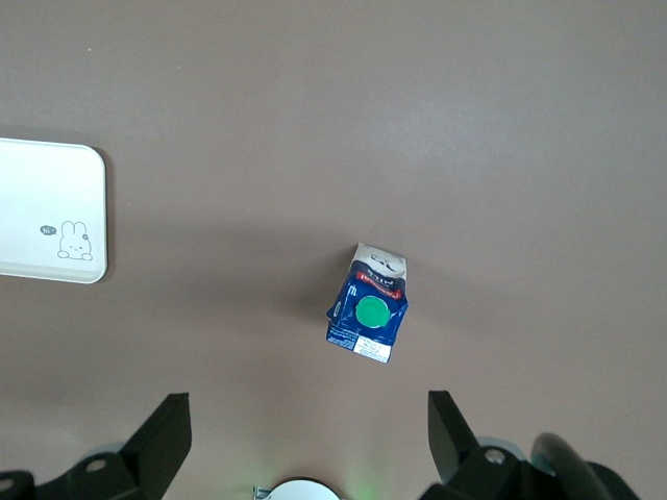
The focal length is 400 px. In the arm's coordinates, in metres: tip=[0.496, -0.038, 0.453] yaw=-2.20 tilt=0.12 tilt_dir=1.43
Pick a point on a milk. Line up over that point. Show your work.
Milk: pixel (367, 307)
Where the gripper would land: (358, 238)
Offset right in the picture ~ 0.018 m
Offset up in the picture ~ -0.043 m
Picture right, in the arm's axes = (cos(yaw), sin(yaw)) = (cos(-2.20), sin(-2.20)) = (-0.589, -0.808)
Picture up, in the arm's axes = (-sin(yaw), cos(yaw)) = (0.808, -0.589)
Move = offset right * picture right + offset up * picture up = 0.018 * (-0.589, -0.808) + (-0.043) * (0.808, -0.589) = (-0.045, 0.011) m
New position = tip + move = (0.496, -0.038) + (-0.045, 0.011) = (0.451, -0.027) m
Distance to move = sqrt((-0.045)**2 + 0.011**2) = 0.046 m
Lined up before moving (within 0.02 m)? 0.046 >= 0.02, so no
